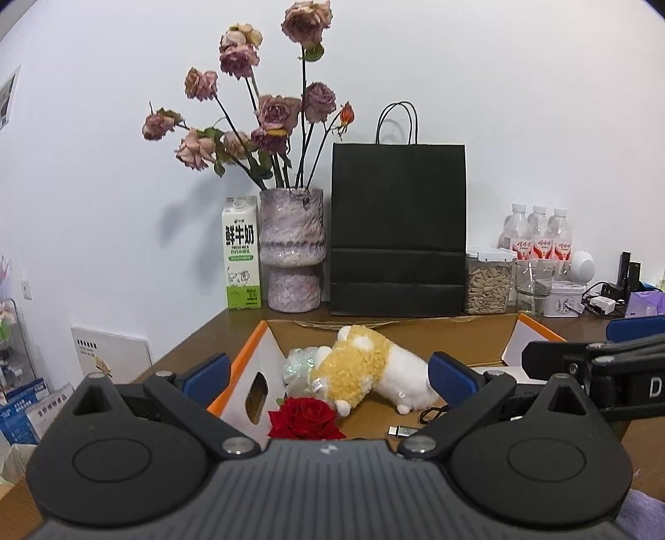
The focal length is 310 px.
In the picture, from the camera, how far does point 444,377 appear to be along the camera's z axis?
12.4 cm

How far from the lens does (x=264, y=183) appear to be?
0.601 m

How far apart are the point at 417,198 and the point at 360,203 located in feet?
0.353

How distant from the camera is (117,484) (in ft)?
0.123

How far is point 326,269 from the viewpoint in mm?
654

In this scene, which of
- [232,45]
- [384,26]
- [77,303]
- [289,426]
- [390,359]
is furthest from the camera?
[77,303]

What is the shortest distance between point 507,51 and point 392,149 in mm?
459

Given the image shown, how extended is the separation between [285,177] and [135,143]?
53.5 cm

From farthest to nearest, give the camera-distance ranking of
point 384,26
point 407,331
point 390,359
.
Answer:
1. point 384,26
2. point 407,331
3. point 390,359

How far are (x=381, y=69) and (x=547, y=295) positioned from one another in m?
0.610

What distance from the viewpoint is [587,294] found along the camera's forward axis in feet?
1.913

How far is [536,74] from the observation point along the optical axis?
0.524 meters

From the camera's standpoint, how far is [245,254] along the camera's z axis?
0.620 metres

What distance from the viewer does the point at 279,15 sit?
573mm

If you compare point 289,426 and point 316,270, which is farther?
point 316,270

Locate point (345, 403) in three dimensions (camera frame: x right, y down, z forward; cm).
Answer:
(1.3, 10.6, 24.8)

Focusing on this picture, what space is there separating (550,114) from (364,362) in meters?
0.756

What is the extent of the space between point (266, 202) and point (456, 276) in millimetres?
389

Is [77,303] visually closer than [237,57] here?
No

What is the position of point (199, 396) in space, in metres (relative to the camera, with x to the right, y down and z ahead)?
(-0.052, 0.047, 0.110)

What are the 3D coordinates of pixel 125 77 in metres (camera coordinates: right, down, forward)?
(-0.632, -0.620, 0.654)

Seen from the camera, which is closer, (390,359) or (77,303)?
(390,359)

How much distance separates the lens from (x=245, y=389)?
24.1 cm
